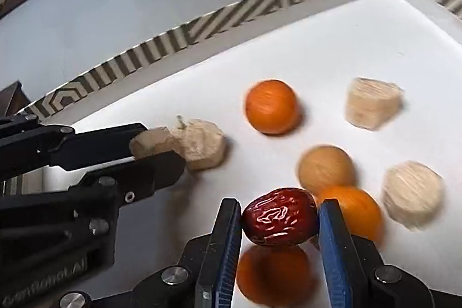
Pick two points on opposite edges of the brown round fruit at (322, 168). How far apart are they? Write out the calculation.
True size ≈ 2.7 cm
Edges: (296, 175), (351, 161)
Size in the image = √((351 − 296)² + (175 − 161)²) = 57 px
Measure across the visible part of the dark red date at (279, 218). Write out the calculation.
True size ≈ 2.0 cm
Edges: (278, 188), (281, 245)
Size in the image = √((281 − 278)² + (245 − 188)²) = 57 px
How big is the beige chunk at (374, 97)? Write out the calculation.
True size ≈ 2.8 cm
Edges: (368, 128), (378, 80)
Size in the image = √((378 − 368)² + (128 − 80)²) = 49 px
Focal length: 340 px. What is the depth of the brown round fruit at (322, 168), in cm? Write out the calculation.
Depth = focal length × true size ÷ size in the image = 340 × 2.7 ÷ 57 = 16.1 cm
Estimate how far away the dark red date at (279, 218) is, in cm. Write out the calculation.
Depth = focal length × true size ÷ size in the image = 340 × 2.0 ÷ 57 = 11.9 cm
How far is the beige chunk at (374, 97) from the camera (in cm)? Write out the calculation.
Depth = focal length × true size ÷ size in the image = 340 × 2.8 ÷ 49 = 19.4 cm
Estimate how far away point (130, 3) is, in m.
2.16
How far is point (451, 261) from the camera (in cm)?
13.7
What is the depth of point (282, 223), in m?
0.11
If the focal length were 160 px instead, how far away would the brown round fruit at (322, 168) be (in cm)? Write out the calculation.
Depth = focal length × true size ÷ size in the image = 160 × 2.7 ÷ 57 = 7.6 cm
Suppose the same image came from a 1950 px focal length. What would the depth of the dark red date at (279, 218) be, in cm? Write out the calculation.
Depth = focal length × true size ÷ size in the image = 1950 × 2.0 ÷ 57 = 68.4 cm
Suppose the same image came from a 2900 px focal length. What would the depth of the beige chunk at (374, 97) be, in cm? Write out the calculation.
Depth = focal length × true size ÷ size in the image = 2900 × 2.8 ÷ 49 = 165.7 cm
